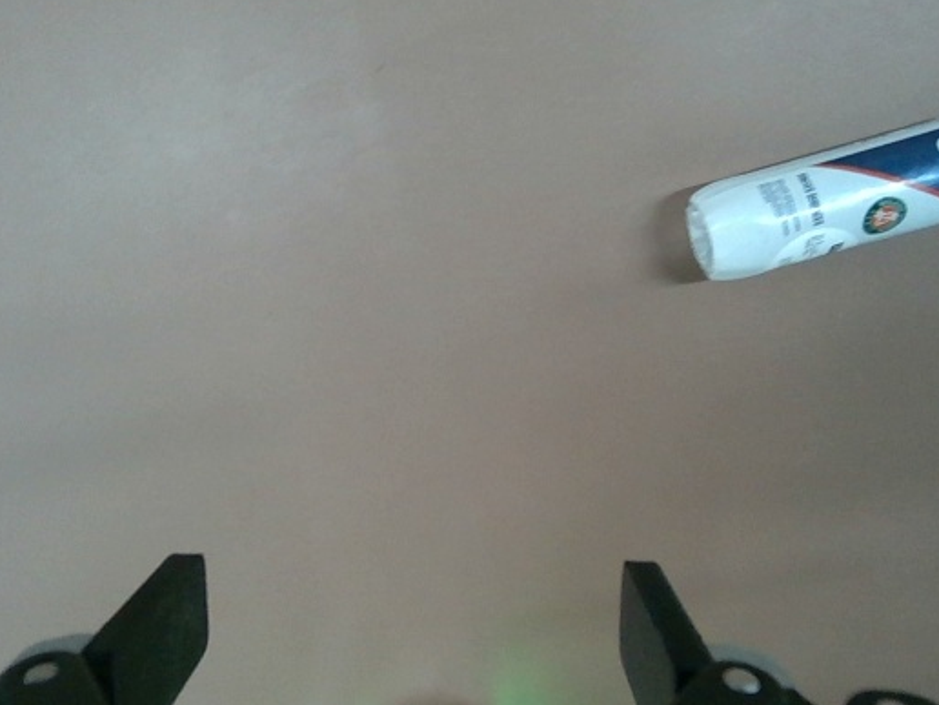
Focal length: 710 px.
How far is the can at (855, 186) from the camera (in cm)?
50.7
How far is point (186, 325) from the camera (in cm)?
60.9
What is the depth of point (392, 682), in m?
0.71
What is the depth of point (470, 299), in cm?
59.2
